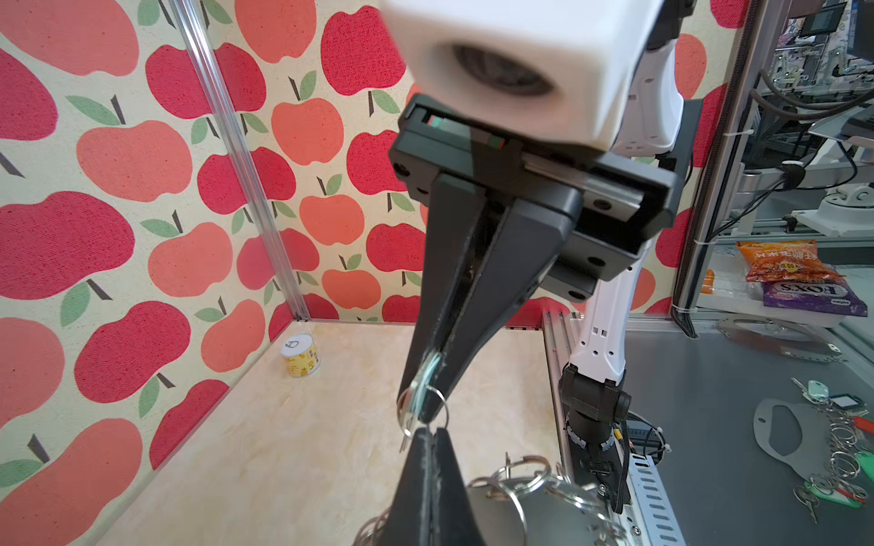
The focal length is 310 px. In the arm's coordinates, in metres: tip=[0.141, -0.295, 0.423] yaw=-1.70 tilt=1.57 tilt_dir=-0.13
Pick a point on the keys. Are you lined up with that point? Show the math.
Keys: pixel (426, 380)
Where the gripper would land, going straight down: below the picture
Offset right in the picture ≈ 0.001 m
Offset up in the picture ≈ 0.015 m
Picture right, in the arm's axes = (cos(yaw), sin(yaw)) = (cos(-1.70), sin(-1.70)) = (-0.129, -0.992)
Picture up, in the arm's axes = (-sin(yaw), cos(yaw)) = (0.992, -0.129)
Move = offset right * picture right + offset up * picture up = 0.001 * (-0.129, -0.992) + 0.015 * (0.992, -0.129) = (0.015, -0.003) m
Target = tip + move = (0.141, -0.295) + (0.015, -0.003) = (0.156, -0.298) m
Length of the move = sqrt(0.015^2 + (-0.003)^2) = 0.015 m
Lined up (within 0.02 m)? 0.015 < 0.02, so yes
